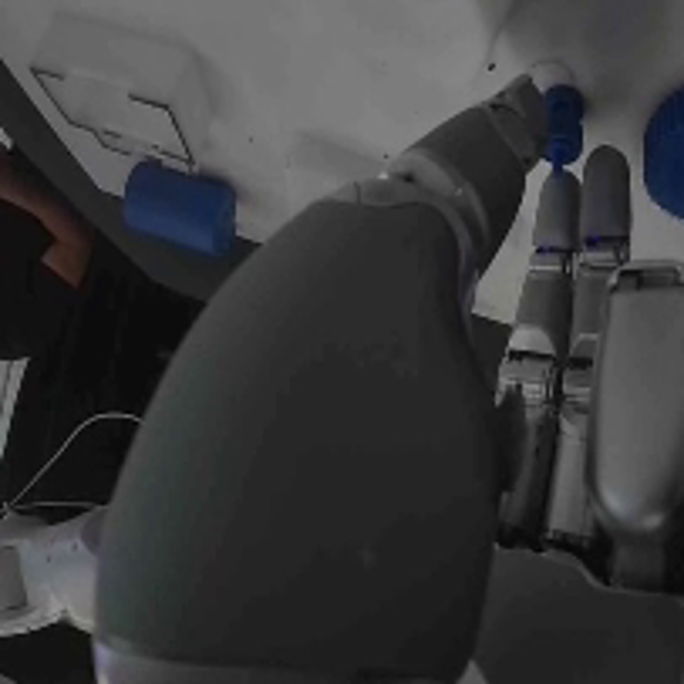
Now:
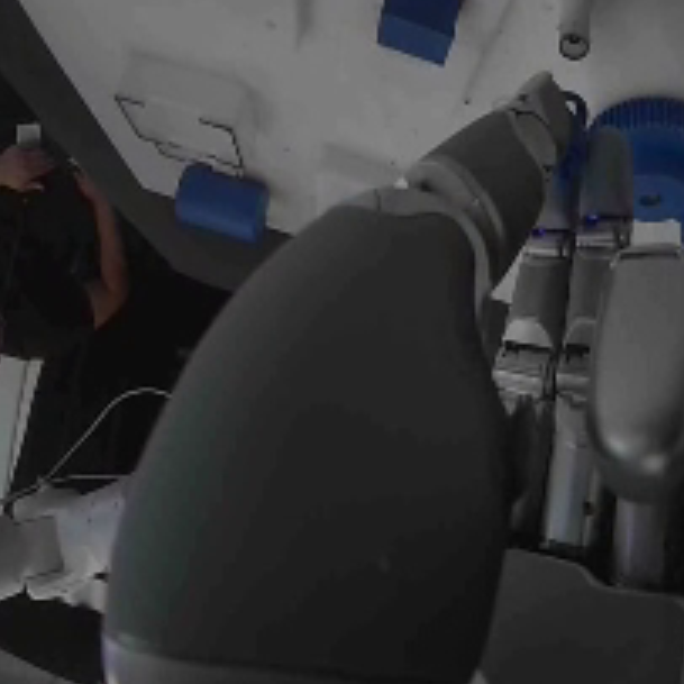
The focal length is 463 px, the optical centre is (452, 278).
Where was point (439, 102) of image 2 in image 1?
[454, 61]
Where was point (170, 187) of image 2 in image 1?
[118, 184]
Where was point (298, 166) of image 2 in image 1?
[265, 161]
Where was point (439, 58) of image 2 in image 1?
out of view
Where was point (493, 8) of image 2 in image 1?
out of view
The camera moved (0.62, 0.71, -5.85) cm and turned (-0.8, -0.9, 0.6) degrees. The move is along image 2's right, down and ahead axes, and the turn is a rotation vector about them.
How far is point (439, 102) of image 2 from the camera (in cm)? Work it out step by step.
In image 1: (454, 61)
Lens distortion: too large to triangulate
Depth ≈ 17.9 cm
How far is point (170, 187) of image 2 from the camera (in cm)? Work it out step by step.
In image 1: (118, 184)
Lens distortion: too large to triangulate
Depth ≈ 35.5 cm
